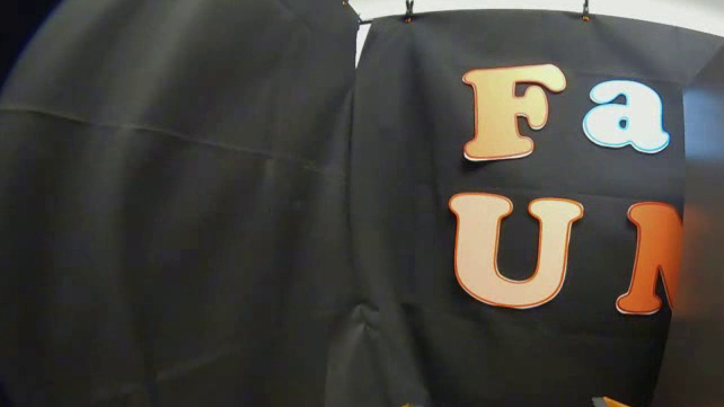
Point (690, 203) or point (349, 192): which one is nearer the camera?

Between point (349, 192) and point (690, 203), the nearer to the camera turns out to be point (690, 203).

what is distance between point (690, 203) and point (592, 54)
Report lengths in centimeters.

distance from point (690, 203) to point (592, 54) is roughly 56.1 cm

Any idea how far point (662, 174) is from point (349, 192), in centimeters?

The direct distance between point (662, 174) and point (349, 192) works out to 80.6 cm.

